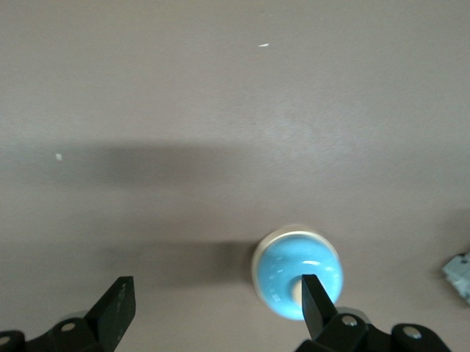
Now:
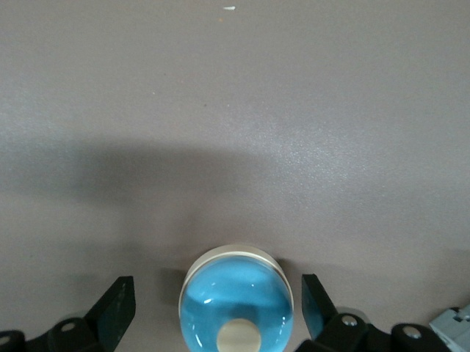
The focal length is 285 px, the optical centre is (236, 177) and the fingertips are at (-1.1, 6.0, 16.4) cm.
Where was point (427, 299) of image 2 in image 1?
[439, 250]
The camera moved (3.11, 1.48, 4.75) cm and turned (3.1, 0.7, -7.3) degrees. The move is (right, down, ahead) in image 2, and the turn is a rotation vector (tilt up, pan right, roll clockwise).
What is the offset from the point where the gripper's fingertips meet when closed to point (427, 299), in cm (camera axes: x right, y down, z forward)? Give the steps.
In image 1: (439, 250)
Lens distortion: small
With the camera's turn undone = (439, 250) rotated by (-3.1, -0.7, 7.3) degrees = (425, 291)
Shift in y = 291 - 299 = -8 px, too small to triangulate
Estimated depth ~ 17.0 cm
Right of the camera ~ 11.5 cm
Down from the camera ~ 7.4 cm
From the fingertips = (right, down, depth) - fingertips = (11.5, 7.4, 17.0) - (-1.1, 6.0, 16.4) = (12.6, 1.4, 0.6) cm
Between the fingers? no
